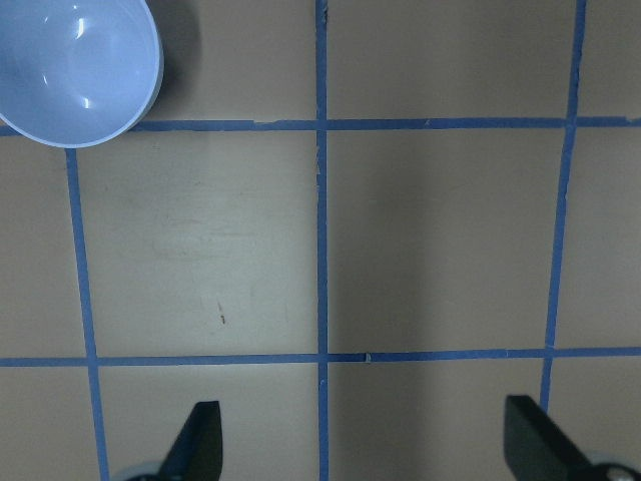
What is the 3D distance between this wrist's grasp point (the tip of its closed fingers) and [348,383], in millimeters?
348

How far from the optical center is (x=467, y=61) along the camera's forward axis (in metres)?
0.433

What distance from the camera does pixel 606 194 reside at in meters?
0.459

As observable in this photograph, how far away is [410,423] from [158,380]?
0.274 m

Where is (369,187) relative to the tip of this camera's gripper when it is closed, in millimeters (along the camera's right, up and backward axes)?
(32, 111, -294)

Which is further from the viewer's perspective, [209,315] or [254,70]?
[209,315]

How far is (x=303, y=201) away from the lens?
0.456m

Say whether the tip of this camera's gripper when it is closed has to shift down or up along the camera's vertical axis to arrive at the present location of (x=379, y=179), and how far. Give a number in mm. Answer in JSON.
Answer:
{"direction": "up", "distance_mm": 118}

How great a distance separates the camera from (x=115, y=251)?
461 millimetres

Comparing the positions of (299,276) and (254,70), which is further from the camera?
(299,276)

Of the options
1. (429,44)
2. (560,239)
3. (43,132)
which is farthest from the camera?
(560,239)

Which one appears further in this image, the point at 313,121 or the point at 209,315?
the point at 209,315

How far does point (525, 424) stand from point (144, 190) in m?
0.406

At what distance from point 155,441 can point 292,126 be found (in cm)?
36.5

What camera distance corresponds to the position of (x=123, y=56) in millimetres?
414

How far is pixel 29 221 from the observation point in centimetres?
45.3

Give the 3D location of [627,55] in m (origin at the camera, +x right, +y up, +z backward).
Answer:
(0.285, 0.175, -0.432)

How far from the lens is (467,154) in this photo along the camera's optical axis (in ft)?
1.477

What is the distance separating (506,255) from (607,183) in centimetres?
11.9

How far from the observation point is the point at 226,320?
0.478 meters

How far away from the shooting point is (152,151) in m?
0.442

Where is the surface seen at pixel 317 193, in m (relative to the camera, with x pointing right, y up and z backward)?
(-0.005, 0.047, -0.455)

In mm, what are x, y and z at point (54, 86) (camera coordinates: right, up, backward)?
(-240, 139, -414)

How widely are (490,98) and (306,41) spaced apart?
180 millimetres

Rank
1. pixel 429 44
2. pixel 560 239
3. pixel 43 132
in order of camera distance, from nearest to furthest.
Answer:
pixel 43 132 → pixel 429 44 → pixel 560 239

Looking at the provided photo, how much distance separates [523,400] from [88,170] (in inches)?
17.07

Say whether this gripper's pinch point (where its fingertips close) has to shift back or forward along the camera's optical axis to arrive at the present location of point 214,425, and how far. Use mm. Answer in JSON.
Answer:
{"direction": "back", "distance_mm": 23}
